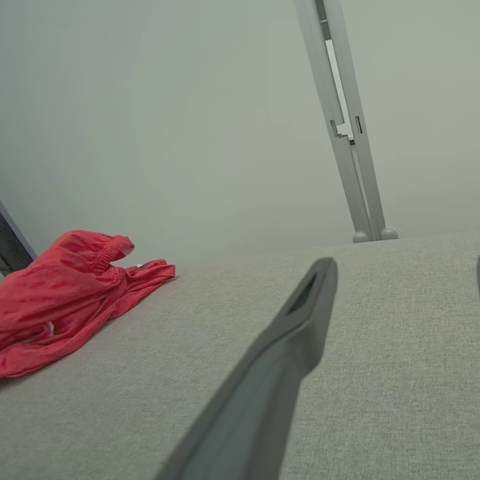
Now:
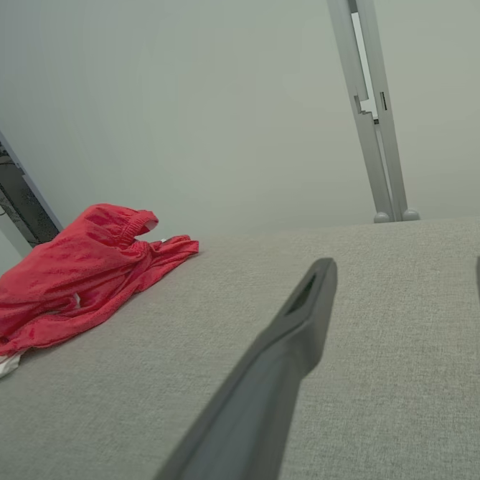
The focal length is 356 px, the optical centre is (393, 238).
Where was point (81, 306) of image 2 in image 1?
[55, 334]
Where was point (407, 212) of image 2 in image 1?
[385, 230]
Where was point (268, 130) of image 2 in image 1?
[246, 154]
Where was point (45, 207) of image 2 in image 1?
[17, 233]
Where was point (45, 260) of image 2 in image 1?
[18, 288]
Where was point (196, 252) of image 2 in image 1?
[172, 276]
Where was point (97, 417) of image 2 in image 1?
[70, 445]
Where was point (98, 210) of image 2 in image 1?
[73, 237]
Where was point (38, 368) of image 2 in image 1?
[10, 398]
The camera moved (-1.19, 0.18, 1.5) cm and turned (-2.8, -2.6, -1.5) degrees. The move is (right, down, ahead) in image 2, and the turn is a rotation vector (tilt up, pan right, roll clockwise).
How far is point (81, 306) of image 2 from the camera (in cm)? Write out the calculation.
Same point in image 1: (55, 334)
Lens distortion: too large to triangulate
Estimated depth ≈ 39.2 cm
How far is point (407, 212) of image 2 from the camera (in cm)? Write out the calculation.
Same point in image 1: (385, 230)
Lens distortion: small
With the camera's turn undone = (385, 230) rotated by (2.8, 2.6, 1.5) degrees = (402, 213)
Disparity in x = 402 − 407 = -5 px, too small to triangulate
Estimated depth ≈ 81.5 cm
